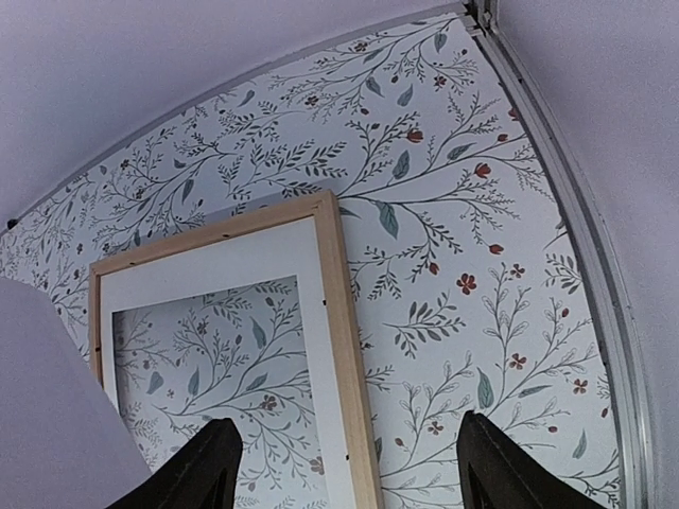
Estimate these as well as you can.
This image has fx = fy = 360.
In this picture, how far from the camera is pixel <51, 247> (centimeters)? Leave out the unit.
48.1
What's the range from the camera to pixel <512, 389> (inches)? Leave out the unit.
10.2
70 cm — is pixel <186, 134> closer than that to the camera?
Yes
